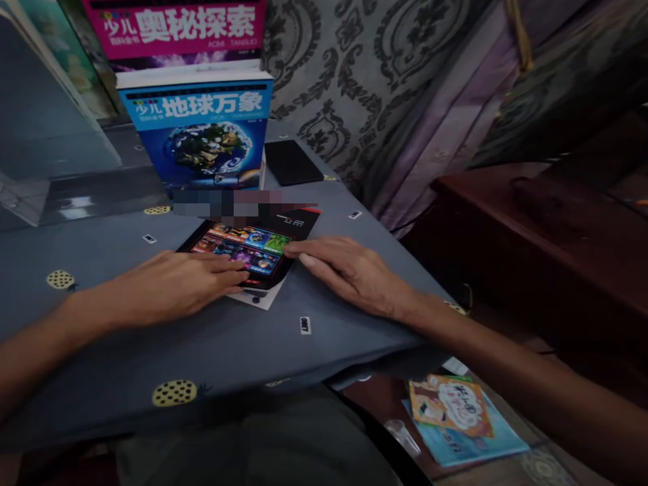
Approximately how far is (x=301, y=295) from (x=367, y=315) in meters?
0.072

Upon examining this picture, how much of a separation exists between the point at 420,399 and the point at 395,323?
34.92 inches

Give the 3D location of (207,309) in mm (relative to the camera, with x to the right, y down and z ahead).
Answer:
(-127, 99, 261)

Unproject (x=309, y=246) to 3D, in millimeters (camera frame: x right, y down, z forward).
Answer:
(-17, 5, 280)

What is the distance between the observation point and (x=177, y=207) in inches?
13.79

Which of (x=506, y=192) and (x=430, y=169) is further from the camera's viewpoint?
(x=430, y=169)

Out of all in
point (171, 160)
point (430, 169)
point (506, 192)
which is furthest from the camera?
point (430, 169)

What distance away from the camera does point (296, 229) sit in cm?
36.0

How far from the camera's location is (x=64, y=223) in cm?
28.4

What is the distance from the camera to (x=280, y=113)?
63.9 cm

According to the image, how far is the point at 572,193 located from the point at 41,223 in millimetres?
802

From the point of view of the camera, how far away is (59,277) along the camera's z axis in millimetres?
236

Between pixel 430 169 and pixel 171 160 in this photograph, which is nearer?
pixel 171 160

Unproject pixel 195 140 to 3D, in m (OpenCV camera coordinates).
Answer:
(-0.149, -0.161, 0.273)

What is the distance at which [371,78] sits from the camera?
686mm

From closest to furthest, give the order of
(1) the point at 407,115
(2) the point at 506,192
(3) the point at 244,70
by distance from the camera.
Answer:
(3) the point at 244,70 < (2) the point at 506,192 < (1) the point at 407,115

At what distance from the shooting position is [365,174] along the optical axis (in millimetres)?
1034

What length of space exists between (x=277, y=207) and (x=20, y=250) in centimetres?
36.9

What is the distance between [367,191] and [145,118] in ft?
3.039

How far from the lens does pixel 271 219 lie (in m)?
0.363

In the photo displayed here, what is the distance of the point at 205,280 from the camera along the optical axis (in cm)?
19.8

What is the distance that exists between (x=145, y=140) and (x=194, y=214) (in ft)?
0.465
